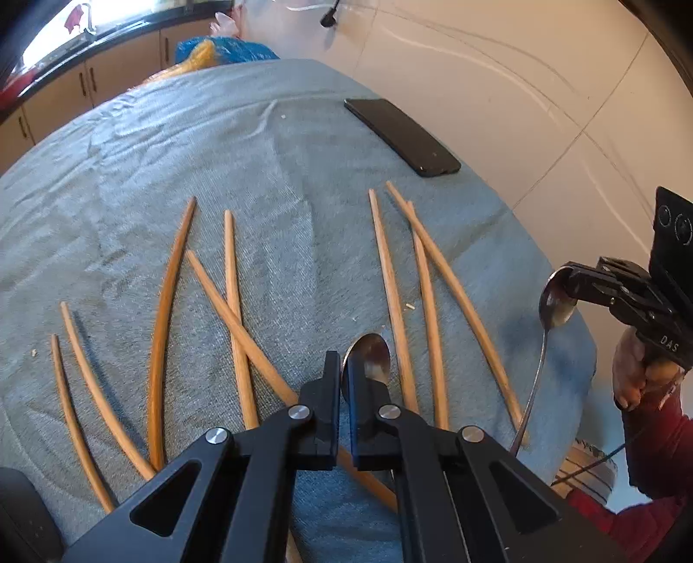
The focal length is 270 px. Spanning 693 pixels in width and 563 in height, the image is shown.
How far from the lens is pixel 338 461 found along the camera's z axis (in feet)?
0.380

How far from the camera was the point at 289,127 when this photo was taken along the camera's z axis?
23.4 centimetres

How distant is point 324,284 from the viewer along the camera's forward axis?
16.2cm

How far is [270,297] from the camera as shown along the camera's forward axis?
15.0 cm

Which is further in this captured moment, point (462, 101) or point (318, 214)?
point (462, 101)

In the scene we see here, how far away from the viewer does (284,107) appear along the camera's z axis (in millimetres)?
254

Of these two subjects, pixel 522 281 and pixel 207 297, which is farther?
pixel 522 281

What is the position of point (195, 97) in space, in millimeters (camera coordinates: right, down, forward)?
(-191, -249, 235)

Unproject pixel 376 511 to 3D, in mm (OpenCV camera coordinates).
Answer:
(17, 119, 105)

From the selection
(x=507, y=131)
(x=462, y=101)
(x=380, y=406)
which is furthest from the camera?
(x=462, y=101)

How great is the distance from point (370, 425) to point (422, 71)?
53.1 centimetres

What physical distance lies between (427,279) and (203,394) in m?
0.157

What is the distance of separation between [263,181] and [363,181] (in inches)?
3.40

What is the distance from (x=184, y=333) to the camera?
126 mm

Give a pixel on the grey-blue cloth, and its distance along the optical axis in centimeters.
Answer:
(173,143), 18.9 centimeters

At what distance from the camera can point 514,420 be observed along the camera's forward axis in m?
0.146

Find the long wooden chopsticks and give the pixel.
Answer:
(392, 294)

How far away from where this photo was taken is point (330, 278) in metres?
0.165

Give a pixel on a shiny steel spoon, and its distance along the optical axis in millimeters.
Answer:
[370, 357], 116 millimeters

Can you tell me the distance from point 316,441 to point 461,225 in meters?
0.222

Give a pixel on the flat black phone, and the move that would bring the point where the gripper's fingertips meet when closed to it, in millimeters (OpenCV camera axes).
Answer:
[403,136], offset (70, -214, 139)
